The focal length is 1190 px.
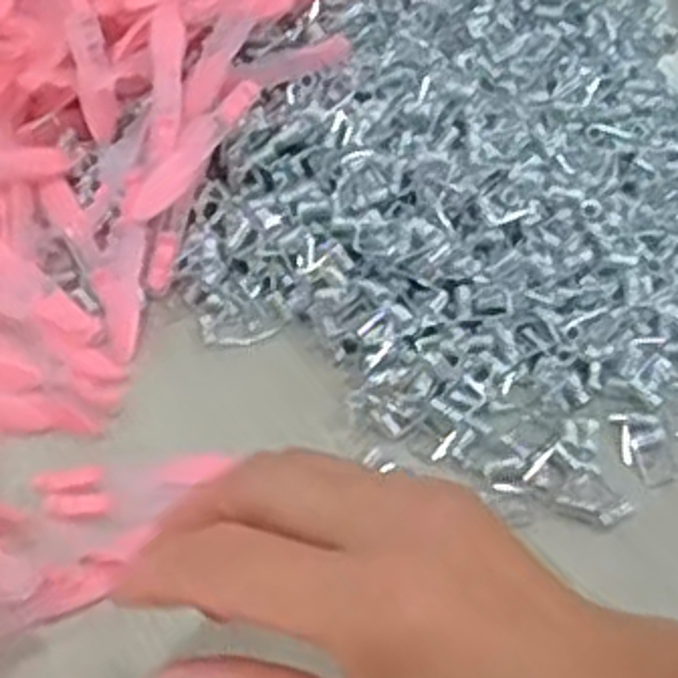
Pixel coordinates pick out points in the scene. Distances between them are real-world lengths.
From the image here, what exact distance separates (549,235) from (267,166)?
121mm

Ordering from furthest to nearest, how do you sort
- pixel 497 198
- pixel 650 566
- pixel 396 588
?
pixel 497 198, pixel 650 566, pixel 396 588

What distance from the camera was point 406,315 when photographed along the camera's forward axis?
0.463 m

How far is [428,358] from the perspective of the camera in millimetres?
455

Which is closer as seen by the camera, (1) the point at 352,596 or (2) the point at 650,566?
(1) the point at 352,596

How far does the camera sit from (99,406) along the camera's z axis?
1.483 feet

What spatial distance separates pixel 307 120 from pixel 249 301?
83 millimetres

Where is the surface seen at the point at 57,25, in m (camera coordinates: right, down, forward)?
(-0.118, -0.132, 0.500)

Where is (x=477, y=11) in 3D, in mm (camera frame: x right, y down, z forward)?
(66, -156, 562)

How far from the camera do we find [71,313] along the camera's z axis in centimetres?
47.2

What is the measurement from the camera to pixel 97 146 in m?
0.504

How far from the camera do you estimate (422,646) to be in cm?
27.4

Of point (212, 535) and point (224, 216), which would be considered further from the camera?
point (224, 216)

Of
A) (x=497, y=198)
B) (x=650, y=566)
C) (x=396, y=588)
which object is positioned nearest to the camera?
(x=396, y=588)

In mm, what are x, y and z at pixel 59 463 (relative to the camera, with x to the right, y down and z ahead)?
(-103, 46, 443)

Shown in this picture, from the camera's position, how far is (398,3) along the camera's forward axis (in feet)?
1.819

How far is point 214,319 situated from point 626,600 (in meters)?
0.191

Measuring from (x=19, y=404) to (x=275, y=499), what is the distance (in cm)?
17.9

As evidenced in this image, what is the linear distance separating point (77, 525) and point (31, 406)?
0.176 feet

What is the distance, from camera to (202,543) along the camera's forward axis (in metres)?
0.295

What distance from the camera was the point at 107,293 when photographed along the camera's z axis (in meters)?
0.478

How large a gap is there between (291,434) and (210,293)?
7.1cm

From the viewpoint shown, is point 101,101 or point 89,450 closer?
point 89,450
